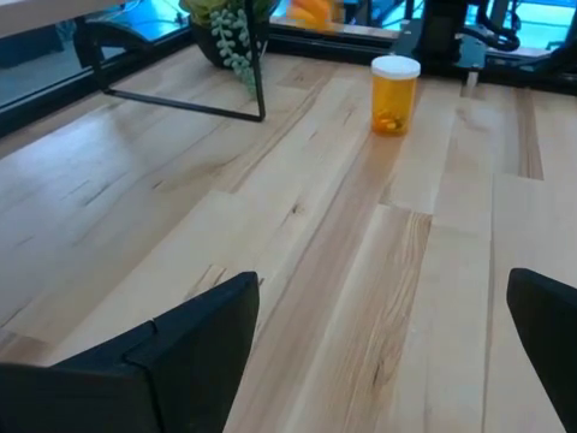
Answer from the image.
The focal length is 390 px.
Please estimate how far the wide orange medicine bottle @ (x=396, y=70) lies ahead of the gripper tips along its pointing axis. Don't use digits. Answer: Two hundred eighty-three millimetres
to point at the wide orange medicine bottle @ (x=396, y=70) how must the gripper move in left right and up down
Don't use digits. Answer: Thirty-three millimetres to the right, sixty-three millimetres up
